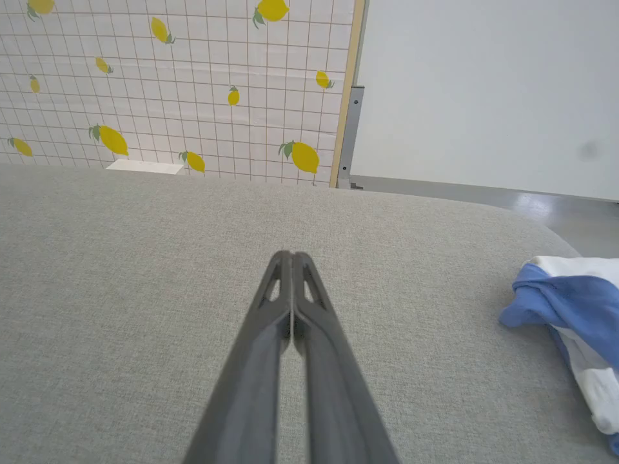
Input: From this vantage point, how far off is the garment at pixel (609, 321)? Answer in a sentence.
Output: It's about 224 mm away.
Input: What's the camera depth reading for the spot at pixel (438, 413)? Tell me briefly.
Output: Approximately 205 mm.
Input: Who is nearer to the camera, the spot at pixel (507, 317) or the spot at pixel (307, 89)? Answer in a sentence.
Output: The spot at pixel (507, 317) is closer.
